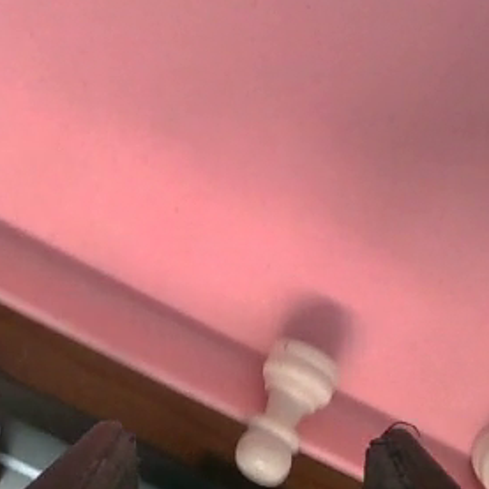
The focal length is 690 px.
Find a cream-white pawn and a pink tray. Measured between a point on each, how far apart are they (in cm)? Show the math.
Cream-white pawn: at (281, 410), depth ≈ 14.3 cm
Pink tray: at (126, 9), depth ≈ 14.8 cm
Difference in the image plane ≈ 9.0 cm
Depth difference = 14.8 - 14.3 = 0.5 cm
Straight-line distance = sqrt(difference in the image plane^2 + depth difference^2) = sqrt(9.0^2 + 0.5^2) = 9.0 cm
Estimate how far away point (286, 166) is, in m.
0.153
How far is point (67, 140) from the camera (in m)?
0.151
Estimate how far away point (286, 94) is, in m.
0.151
